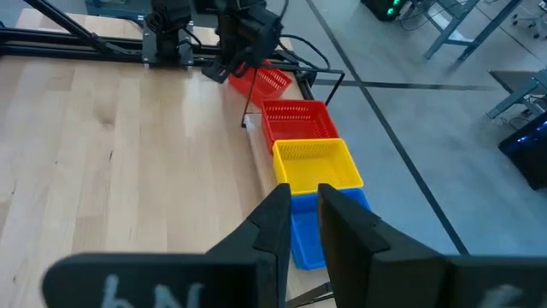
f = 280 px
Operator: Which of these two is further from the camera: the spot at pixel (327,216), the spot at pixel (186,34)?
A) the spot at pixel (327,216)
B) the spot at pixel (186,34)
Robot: B
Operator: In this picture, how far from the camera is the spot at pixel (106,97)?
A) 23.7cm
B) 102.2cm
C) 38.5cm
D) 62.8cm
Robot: D
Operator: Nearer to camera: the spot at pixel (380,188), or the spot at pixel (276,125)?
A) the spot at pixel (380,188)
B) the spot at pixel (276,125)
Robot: B
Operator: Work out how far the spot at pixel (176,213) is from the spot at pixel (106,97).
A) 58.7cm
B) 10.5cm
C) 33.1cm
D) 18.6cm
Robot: C
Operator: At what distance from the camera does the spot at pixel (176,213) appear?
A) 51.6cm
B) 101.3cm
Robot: A
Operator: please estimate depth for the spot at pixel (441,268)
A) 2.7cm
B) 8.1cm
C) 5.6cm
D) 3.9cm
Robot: D
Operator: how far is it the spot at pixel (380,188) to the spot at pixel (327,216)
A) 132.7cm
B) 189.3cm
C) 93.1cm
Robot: B
